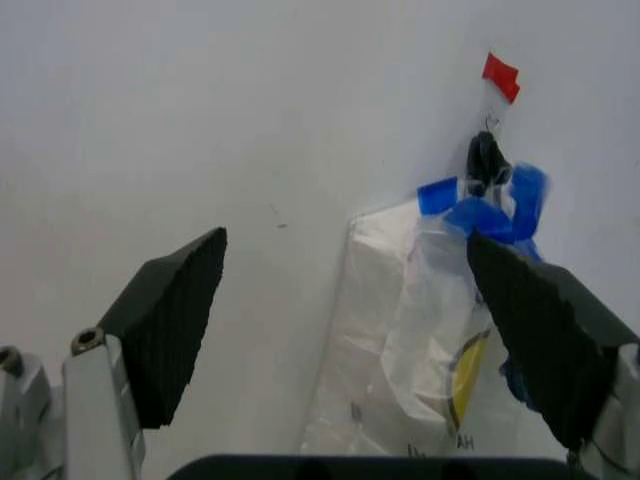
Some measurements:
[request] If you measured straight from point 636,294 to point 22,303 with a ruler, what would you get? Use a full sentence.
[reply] The distance of point 636,294 from point 22,303 is about 92.3 centimeters.
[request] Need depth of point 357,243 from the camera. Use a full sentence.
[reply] The depth at point 357,243 is 43.4 centimeters.
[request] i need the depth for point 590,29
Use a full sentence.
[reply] Looking through the camera, point 590,29 is about 44.3 centimeters away.
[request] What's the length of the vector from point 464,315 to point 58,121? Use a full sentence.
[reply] The actual distance between point 464,315 and point 58,121 is close to 52.6 centimeters.
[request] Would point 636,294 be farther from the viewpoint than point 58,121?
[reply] yep
